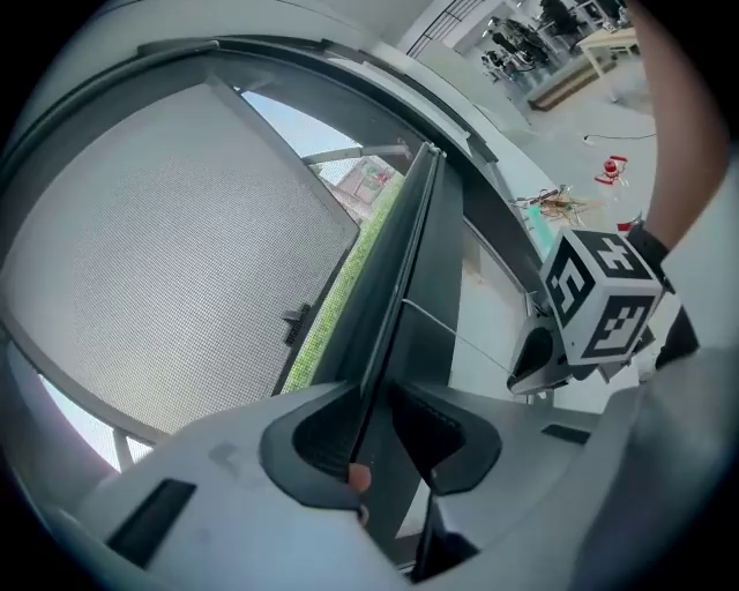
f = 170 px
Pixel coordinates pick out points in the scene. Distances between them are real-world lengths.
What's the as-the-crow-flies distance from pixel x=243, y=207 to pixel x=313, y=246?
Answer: 21.5cm
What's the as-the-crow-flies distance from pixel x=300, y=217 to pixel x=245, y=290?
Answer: 25.4cm
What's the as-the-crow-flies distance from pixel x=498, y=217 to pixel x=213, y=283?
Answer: 74.1cm
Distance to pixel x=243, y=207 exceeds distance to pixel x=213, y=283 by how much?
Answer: The gap is 4.7cm.
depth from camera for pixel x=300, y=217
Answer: It's about 45.6cm away.
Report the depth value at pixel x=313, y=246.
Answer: Close to 48.4cm.
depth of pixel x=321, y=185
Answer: Looks like 48.1cm.
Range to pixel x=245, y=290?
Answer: It's 34.2cm away.
